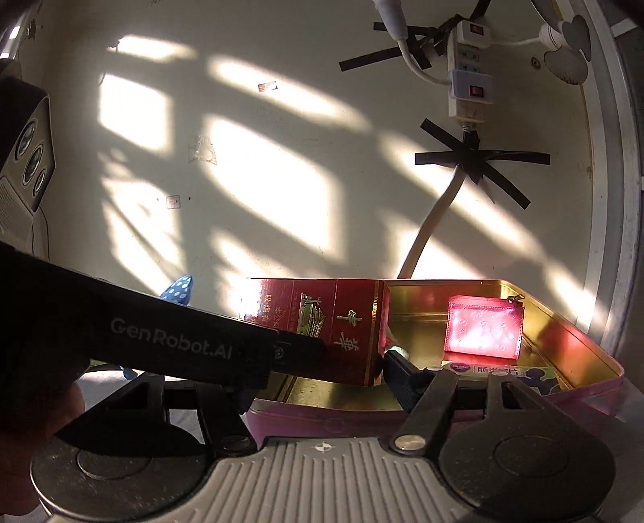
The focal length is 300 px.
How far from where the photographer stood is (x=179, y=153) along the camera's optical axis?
44.9 centimetres

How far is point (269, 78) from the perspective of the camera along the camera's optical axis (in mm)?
387

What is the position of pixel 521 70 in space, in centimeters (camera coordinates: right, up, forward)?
(32.0, 34.9, 31.1)

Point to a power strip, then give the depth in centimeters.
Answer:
[469,80], 28.7 centimeters

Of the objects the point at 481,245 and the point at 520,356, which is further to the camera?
the point at 481,245

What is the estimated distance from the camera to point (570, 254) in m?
0.388

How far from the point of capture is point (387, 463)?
50 mm

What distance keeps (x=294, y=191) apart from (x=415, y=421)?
0.422 meters

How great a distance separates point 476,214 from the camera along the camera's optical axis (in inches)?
15.92

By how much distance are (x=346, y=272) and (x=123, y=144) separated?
52.1 cm

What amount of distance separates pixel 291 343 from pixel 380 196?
1.172 feet

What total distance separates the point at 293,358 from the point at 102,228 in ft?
2.168

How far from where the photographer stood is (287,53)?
1.210ft

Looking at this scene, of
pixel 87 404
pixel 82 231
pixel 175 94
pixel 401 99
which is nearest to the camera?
pixel 87 404

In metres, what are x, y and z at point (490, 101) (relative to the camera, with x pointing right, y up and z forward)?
(0.221, 0.244, 0.297)

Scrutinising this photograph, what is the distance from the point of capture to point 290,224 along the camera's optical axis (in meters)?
0.459

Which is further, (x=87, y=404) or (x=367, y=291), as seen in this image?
(x=87, y=404)

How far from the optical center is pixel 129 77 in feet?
1.333

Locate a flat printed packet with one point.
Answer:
(499, 370)
